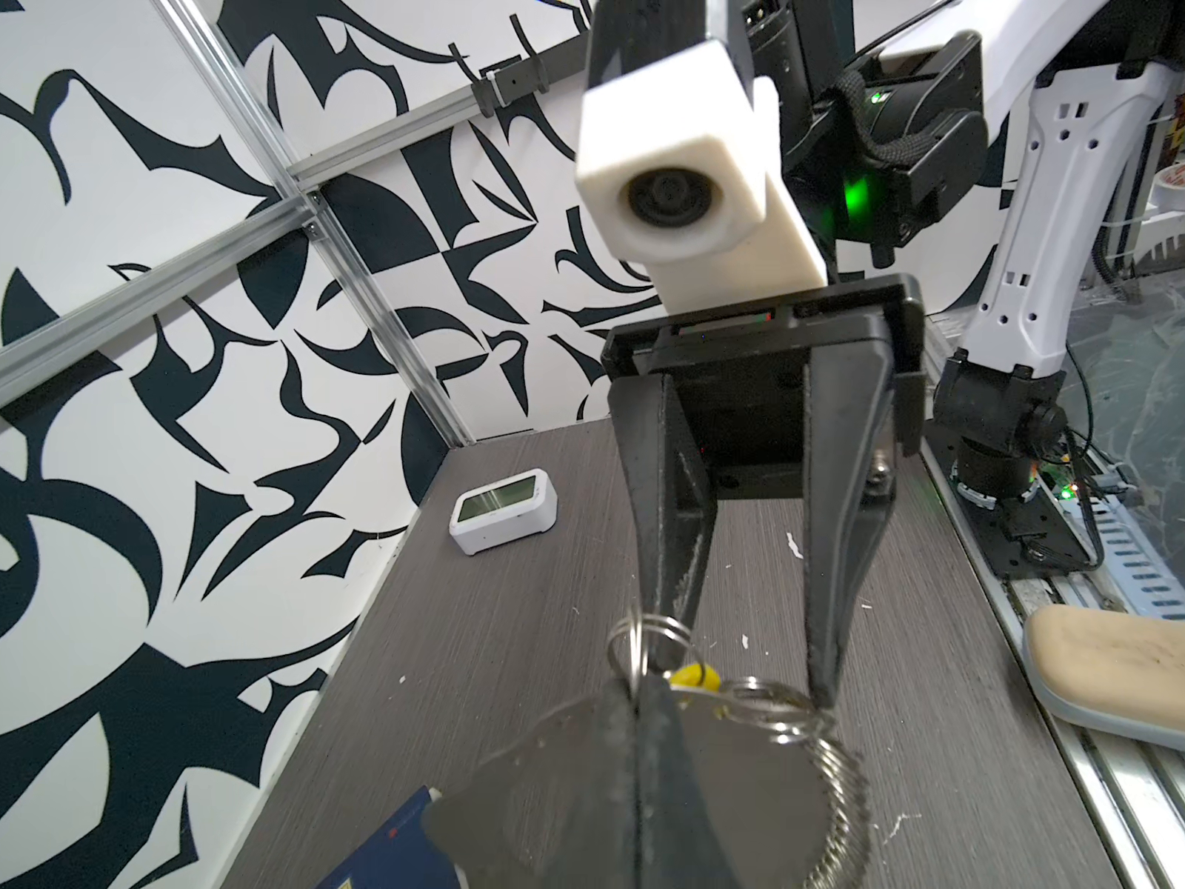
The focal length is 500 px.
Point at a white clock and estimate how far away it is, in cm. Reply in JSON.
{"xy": [507, 510], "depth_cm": 65.0}
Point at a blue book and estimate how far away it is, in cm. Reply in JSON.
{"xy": [399, 859], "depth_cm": 40.8}
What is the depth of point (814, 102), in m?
0.178
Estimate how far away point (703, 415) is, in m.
0.170
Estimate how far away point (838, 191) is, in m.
0.205
